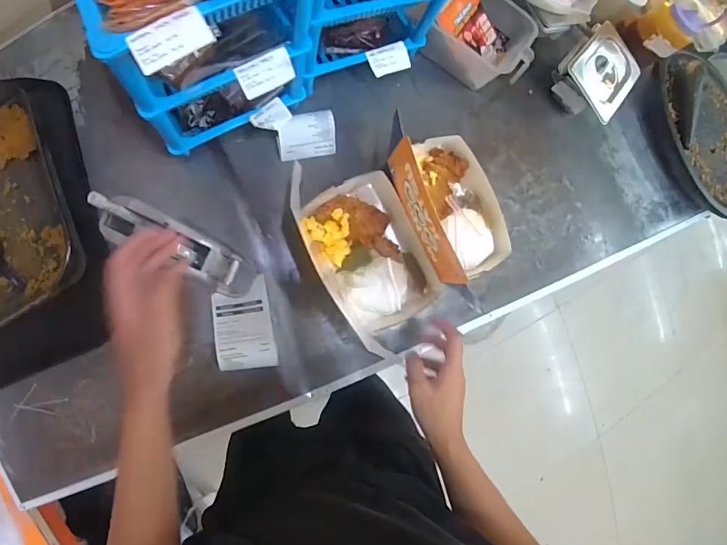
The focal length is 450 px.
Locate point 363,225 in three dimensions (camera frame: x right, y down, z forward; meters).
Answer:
(0.000, -0.064, 0.619)

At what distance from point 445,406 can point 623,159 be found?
602mm

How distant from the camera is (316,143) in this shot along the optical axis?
0.62 metres

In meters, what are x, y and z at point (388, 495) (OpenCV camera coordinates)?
(0.029, 0.219, 0.410)

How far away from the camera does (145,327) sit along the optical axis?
1.169ft

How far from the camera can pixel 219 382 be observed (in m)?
0.59

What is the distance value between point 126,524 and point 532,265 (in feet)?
2.15

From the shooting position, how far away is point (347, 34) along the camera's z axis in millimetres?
619

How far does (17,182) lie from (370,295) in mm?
578

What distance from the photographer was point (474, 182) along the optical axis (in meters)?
0.65

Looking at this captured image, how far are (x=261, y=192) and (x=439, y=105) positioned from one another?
30.3cm

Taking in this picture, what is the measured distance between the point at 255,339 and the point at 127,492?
28.6cm

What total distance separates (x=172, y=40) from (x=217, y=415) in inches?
19.76

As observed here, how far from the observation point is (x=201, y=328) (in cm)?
59.2

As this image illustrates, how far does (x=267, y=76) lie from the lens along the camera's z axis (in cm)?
44.5

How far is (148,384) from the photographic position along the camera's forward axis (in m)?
0.35

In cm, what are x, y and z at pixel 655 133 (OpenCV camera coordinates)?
(58.9, -30.1, 74.4)

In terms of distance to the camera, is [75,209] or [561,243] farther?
[561,243]

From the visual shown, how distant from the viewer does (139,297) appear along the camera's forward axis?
365 mm
